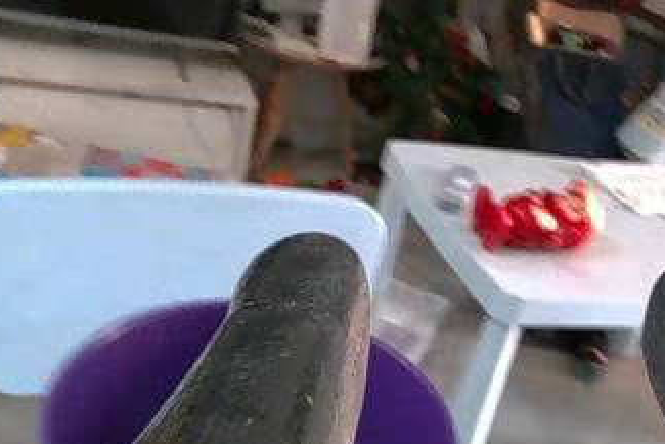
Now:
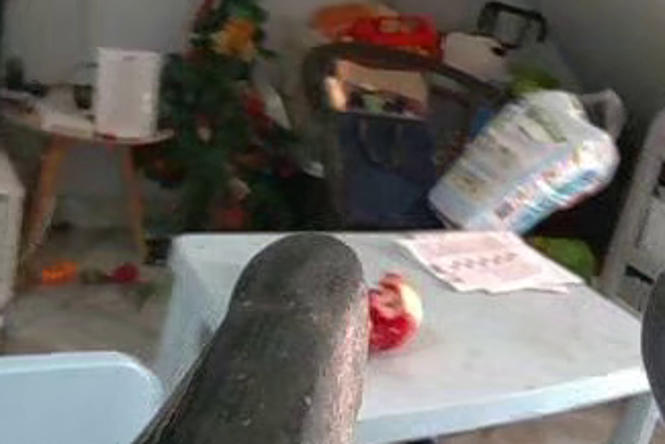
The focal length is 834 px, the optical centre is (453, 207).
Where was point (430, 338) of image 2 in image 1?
[608, 246]
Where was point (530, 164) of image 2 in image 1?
out of view
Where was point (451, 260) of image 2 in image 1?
[633, 187]
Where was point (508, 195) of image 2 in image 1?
out of view
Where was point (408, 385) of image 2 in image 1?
[583, 280]
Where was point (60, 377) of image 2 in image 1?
[309, 210]
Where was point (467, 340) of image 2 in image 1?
[642, 253]
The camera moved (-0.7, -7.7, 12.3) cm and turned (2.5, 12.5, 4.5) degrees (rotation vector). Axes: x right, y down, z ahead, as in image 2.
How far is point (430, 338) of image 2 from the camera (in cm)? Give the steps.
In image 1: (608, 246)
Lens distortion: small
Corrected for the turn = (608, 246) rotated by (-2.5, -12.5, -4.5) degrees = (429, 277)
Shift in y = 277 - 338 = -61 px
Pixels from centre = 277 - 207 = 70 px
Depth = (focal length × move down - pixels from centre × move ahead) / shift = (834 × (-7.7) - 70 × 12.3) / (-61) = (-6421.8 - 861) / (-61) = -7282.8 / (-61) = 119.4 cm
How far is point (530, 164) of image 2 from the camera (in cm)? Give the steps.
In image 1: out of view, so can't triangulate
Depth ≈ 179.4 cm
